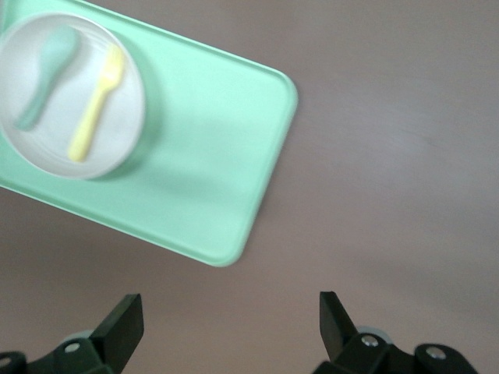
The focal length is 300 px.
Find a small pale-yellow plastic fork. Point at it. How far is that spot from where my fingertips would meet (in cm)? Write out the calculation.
Where the fingertips would meet: pixel (231, 298), depth ≈ 16.4 cm
Small pale-yellow plastic fork: pixel (111, 73), depth ≈ 36.7 cm
Ahead = object depth - fingertip depth = 36.7 - 16.4 = 20.3 cm
Right of the fingertips ≈ -16.0 cm
Down from the fingertips ≈ -20.0 cm
Distance = √(ahead² + right² + down²) = √(20.3² + (-16.0)² + (-20.0)²) = 32.7 cm
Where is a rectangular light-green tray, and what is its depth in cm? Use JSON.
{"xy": [185, 194], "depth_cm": 40.3}
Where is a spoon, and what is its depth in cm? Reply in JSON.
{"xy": [59, 48], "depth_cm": 35.2}
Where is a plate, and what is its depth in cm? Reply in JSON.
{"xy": [44, 144], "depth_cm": 40.0}
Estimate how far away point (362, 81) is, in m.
0.36
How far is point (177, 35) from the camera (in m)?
0.36
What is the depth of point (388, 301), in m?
0.41
